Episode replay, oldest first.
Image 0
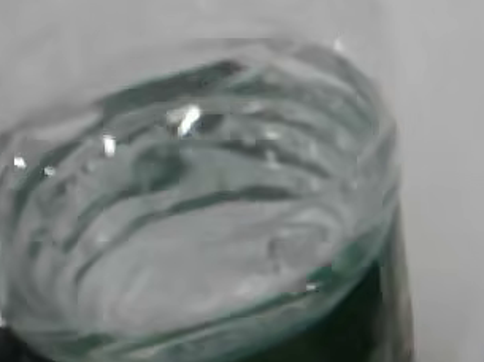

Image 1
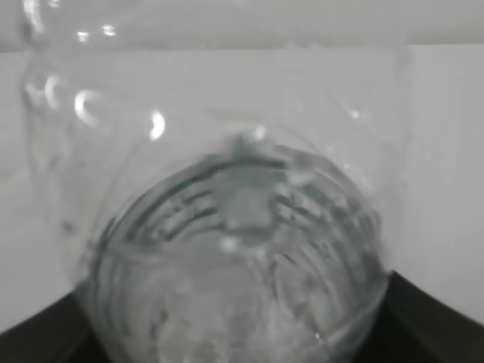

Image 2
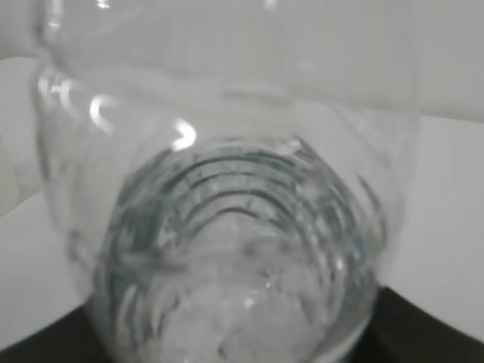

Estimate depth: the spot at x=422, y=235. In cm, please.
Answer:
27.1 centimetres
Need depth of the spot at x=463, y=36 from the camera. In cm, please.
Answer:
35.9 centimetres
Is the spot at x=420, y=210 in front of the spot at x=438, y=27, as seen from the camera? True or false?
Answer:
true
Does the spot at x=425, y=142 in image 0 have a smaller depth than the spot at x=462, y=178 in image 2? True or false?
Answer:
true
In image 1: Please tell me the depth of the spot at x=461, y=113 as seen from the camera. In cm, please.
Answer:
23.3 centimetres
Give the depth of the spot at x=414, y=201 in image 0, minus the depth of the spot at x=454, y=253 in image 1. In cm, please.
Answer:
5.6 centimetres
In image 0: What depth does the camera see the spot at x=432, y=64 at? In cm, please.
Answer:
26.1 centimetres
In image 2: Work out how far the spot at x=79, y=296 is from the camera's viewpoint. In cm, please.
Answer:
25.5 centimetres
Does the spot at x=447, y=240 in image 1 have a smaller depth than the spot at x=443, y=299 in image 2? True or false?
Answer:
true
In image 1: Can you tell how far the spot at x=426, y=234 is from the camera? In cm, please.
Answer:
16.5 centimetres
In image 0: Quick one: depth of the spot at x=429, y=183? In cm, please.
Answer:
21.5 centimetres
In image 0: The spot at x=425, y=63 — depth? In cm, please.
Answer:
26.2 centimetres
